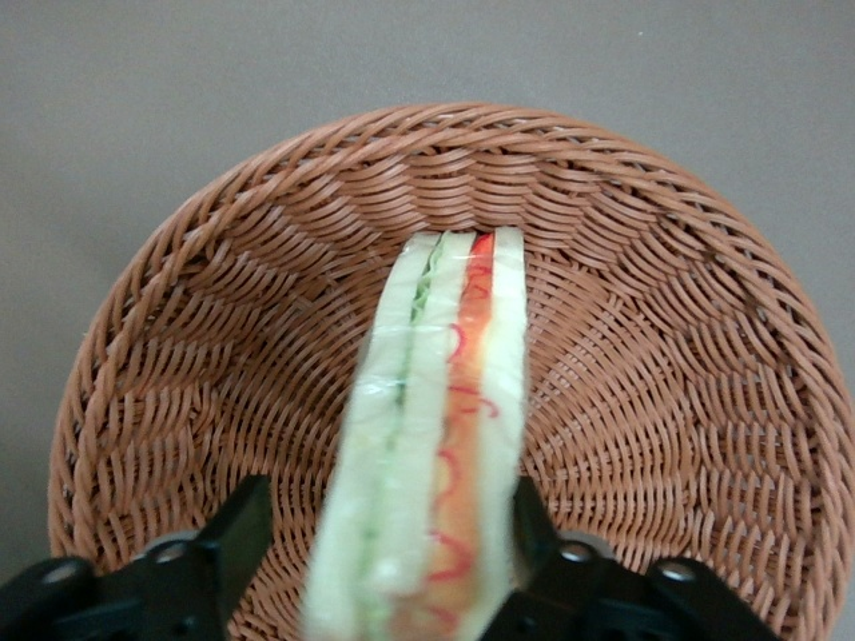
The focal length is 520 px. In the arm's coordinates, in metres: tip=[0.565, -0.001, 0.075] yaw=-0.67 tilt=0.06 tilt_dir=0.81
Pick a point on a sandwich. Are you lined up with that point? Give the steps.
Sandwich: pixel (434, 441)
Where the gripper would land: (392, 493)
Offset right in the picture: about 0.013 m
Offset up in the picture: about 0.021 m
Picture right, in the arm's axes = (cos(yaw), sin(yaw)) = (cos(-0.67), sin(-0.67)) = (0.784, -0.621)
Picture up, in the arm's axes = (-sin(yaw), cos(yaw)) = (0.621, 0.784)
Move = offset right * picture right + offset up * picture up = 0.013 * (0.784, -0.621) + 0.021 * (0.621, 0.784) = (0.023, 0.008) m
New position = tip + move = (0.565, -0.001) + (0.023, 0.008) = (0.588, 0.007) m
Distance to move = sqrt(0.023^2 + 0.008^2) = 0.024 m
Lined up (within 0.02 m)? 0.024 >= 0.02, so no
